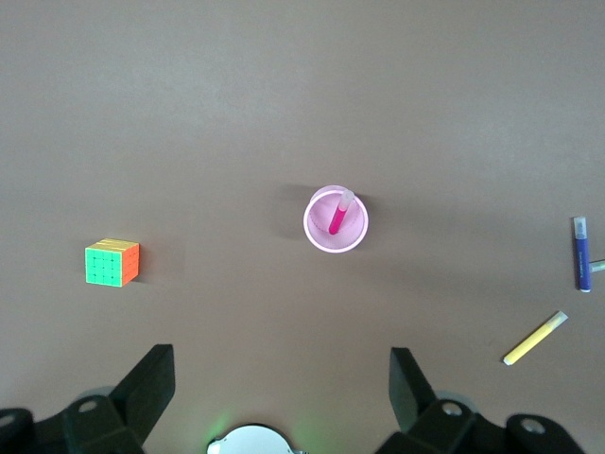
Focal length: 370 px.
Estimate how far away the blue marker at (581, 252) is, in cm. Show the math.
True size ~ 12.9 cm
Endpoints: (579, 216), (585, 292)
Size in pixels = sqrt((585 - 579)**2 + (292 - 216)**2) = 76 px
Depth = focal length * true size / size in pixels = 370 * 12.9 / 76 = 62.8 cm
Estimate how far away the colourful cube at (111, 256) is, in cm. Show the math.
True size ~ 7.9 cm
Endpoints: (110, 285), (112, 239)
Size in pixels = sqrt((112 - 110)**2 + (285 - 239)**2) = 46 px
Depth = focal length * true size / size in pixels = 370 * 7.9 / 46 = 63.5 cm
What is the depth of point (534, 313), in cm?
62.7
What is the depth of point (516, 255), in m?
0.606
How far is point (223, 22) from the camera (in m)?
0.547
